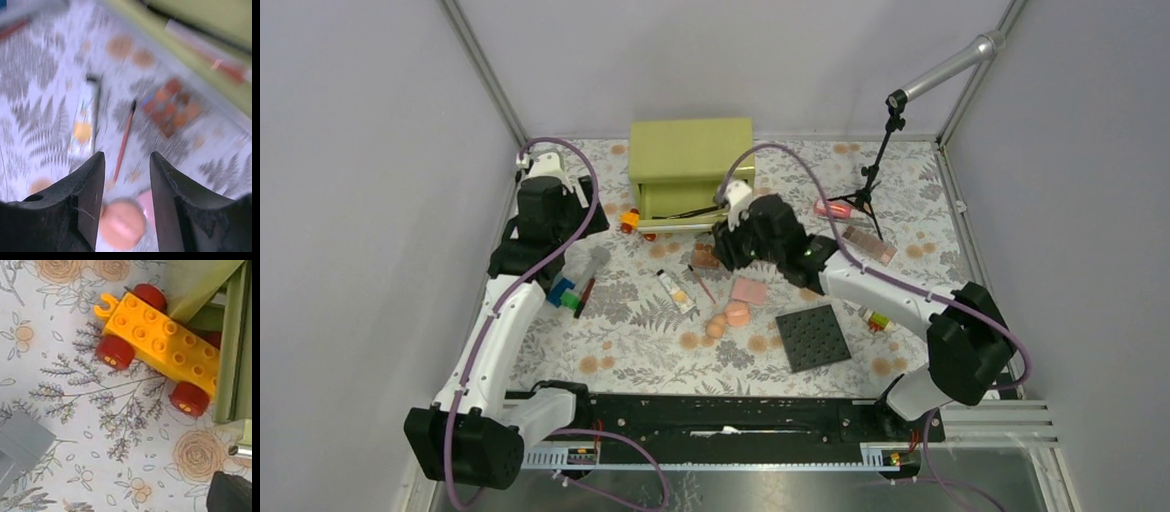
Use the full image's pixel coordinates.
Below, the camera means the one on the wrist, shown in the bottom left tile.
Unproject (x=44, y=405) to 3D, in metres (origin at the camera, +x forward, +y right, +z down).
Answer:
(0.378, -0.059, 0.014)

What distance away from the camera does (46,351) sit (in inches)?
15.27

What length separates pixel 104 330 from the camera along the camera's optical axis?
37.7cm

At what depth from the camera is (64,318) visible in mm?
397

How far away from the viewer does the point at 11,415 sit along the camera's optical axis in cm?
37.1

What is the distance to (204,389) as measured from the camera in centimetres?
38.0

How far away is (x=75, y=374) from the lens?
0.388 metres

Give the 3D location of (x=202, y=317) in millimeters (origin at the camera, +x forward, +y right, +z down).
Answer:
(396, 55, -50)

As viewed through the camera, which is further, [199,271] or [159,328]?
[159,328]

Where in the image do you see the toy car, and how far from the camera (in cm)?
[156,347], 37.5 cm

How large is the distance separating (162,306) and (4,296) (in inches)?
4.60

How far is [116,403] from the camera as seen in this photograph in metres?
0.390

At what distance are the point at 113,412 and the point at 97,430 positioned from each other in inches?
0.69

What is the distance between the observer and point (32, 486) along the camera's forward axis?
363 mm

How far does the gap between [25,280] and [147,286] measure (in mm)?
91

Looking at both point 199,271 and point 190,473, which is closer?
point 199,271

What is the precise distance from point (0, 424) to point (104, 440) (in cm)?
7.5
